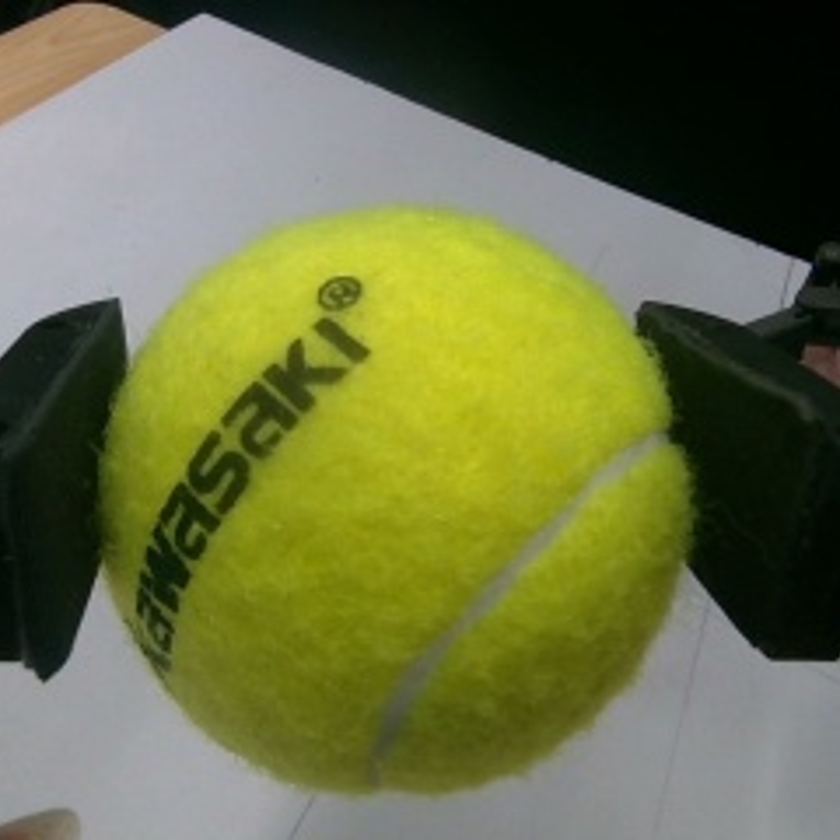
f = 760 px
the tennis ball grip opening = 6.5 cm
